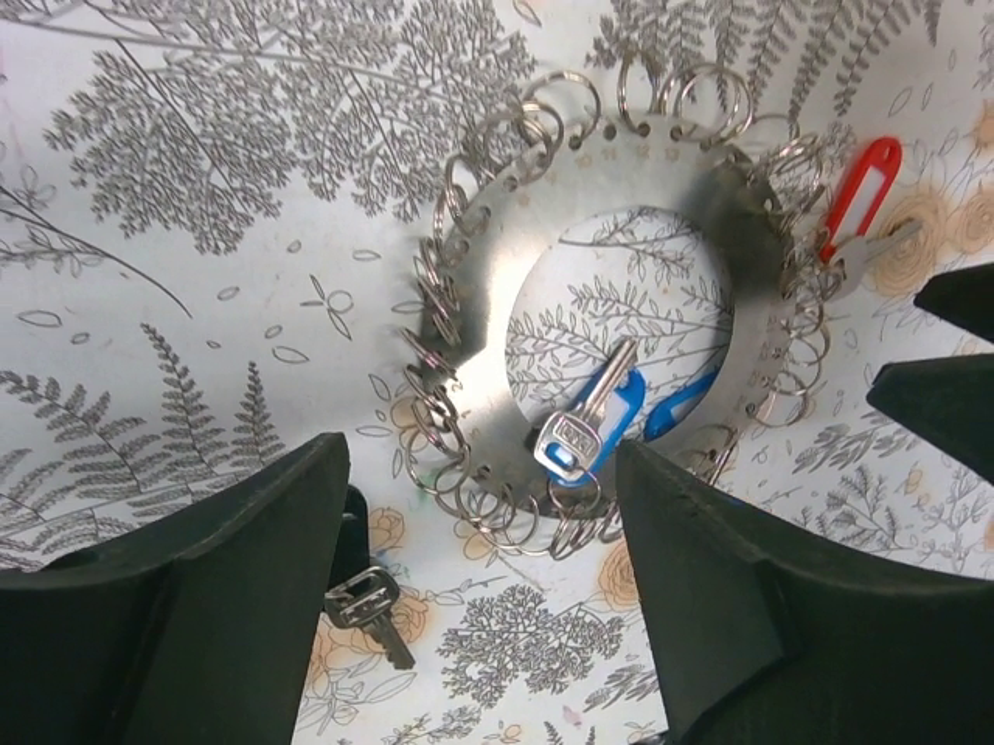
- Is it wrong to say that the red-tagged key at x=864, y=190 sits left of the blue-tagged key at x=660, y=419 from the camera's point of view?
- Yes.
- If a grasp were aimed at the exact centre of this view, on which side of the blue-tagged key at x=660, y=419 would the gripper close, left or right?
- Left.
